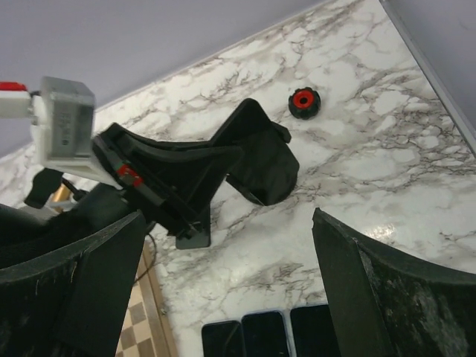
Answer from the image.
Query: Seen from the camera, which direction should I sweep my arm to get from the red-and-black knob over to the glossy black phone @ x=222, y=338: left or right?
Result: Left.
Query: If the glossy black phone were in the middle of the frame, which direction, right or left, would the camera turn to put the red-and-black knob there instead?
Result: Right.
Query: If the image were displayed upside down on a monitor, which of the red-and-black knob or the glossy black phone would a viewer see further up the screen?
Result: The glossy black phone.
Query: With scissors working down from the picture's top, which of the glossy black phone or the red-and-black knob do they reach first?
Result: The red-and-black knob.
